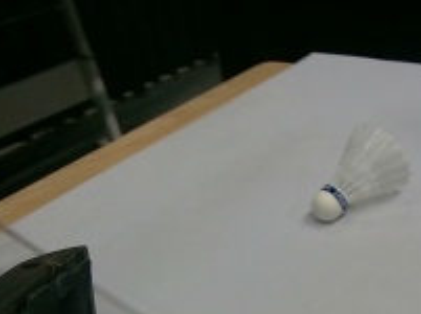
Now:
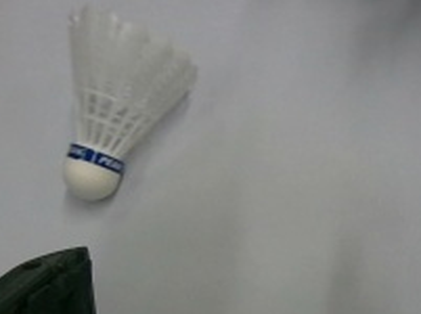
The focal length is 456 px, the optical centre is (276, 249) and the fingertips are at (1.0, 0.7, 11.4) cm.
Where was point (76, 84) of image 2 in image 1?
[343, 157]
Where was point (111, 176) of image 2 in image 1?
[339, 208]
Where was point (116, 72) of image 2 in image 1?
[367, 154]
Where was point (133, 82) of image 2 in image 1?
[373, 162]
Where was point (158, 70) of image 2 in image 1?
[389, 162]
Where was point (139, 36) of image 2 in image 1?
[387, 140]
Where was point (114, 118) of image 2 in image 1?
[355, 176]
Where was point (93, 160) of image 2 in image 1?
[334, 194]
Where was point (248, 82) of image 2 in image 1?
out of view
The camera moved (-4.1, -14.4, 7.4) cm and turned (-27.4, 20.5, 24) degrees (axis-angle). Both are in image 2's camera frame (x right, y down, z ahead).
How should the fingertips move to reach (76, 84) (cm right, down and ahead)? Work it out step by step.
In image 1: (343, 157)
Lens distortion: small
Corrected for the turn = (343, 157) rotated by (27.4, -20.5, -24) degrees = (62, -108)
Disparity in y = -108 - 84 = -192 px
Pixels from centre = -108 - 249 = -357 px
Depth = (focal length * move down - pixels from centre * move ahead) / disparity = (456 * (-14.4) - (-357) * 7.4) / (-192) = (-6566.4 - (-2641.8)) / (-192) = -3924.6 / (-192) = 20.4 cm
Right of the camera = (x - centre x) * depth / focal length = (76 - 276) * 20.4 / 456 = -8.9 cm
Down from the camera = (y - centre y) * depth / focal length = (84 - 249) * 20.4 / 456 = -7.4 cm
From the fingertips = (right, down, depth) - fingertips = (-8.9, -7.4, 20.4) - (1.0, 0.7, 11.4) = (-9.9, -8.1, 9.0) cm
If I closed now, would that point be between the fingertips? no
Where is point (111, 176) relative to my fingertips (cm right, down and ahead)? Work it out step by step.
In image 1: (339, 208)
Lens distortion: small
Corrected for the turn = (339, 208) rotated by (27.4, -20.5, -24) degrees = (91, -32)
Disparity in y = -32 - 176 = -208 px
Pixels from centre = -32 - 249 = -281 px
Depth = (focal length * move down - pixels from centre * move ahead) / disparity = (456 * (-14.4) - (-281) * 7.4) / (-208) = (-6566.4 - (-2079.4)) / (-208) = -4487 / (-208) = 21.6 cm
Right of the camera = (x - centre x) * depth / focal length = (111 - 276) * 21.6 / 456 = -7.8 cm
Down from the camera = (y - centre y) * depth / focal length = (176 - 249) * 21.6 / 456 = -3.5 cm
From the fingertips = (right, down, depth) - fingertips = (-7.8, -3.5, 21.6) - (1.0, 0.7, 11.4) = (-8.8, -4.2, 10.2) cm
If I closed now, would that point be between the fingertips? no
